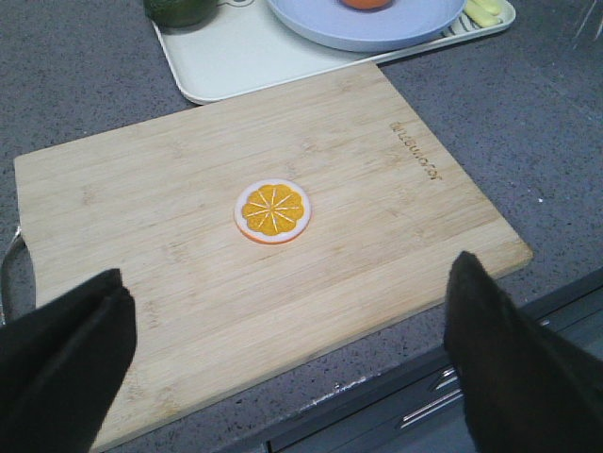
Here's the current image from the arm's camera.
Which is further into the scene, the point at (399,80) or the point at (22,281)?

the point at (399,80)

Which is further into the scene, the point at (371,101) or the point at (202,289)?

the point at (371,101)

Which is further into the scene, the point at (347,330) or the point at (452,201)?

the point at (452,201)

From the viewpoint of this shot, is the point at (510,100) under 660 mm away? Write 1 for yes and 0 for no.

1

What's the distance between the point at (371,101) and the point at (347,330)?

approx. 216 mm

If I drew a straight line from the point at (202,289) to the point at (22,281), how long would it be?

approx. 130 mm

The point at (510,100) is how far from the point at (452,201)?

approx. 156 mm

